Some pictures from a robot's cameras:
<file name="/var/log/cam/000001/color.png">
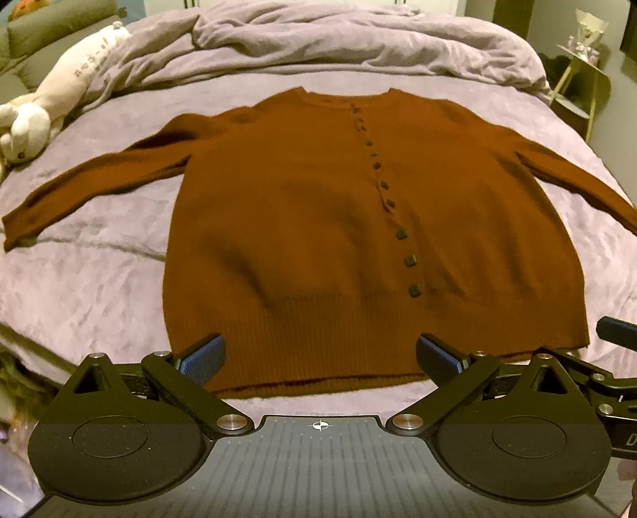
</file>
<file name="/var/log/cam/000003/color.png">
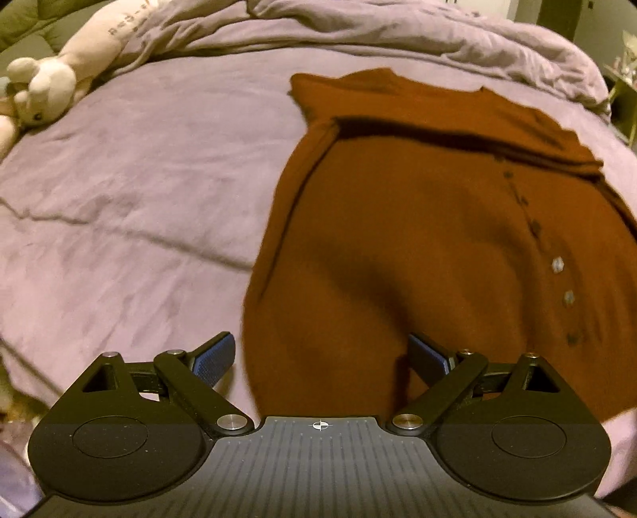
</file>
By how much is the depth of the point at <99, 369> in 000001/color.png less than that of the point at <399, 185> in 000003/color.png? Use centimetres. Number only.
15.7
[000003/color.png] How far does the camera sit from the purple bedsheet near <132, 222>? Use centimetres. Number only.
21.4
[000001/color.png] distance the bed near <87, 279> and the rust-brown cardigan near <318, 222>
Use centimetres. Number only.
27.5
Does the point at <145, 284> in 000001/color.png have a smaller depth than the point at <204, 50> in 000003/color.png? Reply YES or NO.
YES.
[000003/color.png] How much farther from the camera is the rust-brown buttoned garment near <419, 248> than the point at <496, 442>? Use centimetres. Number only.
14.6
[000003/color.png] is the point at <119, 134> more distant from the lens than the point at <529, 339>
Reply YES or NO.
YES.
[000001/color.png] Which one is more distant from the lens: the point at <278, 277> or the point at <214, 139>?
point at <214, 139>
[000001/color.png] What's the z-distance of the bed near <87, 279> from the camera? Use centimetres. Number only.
26.7
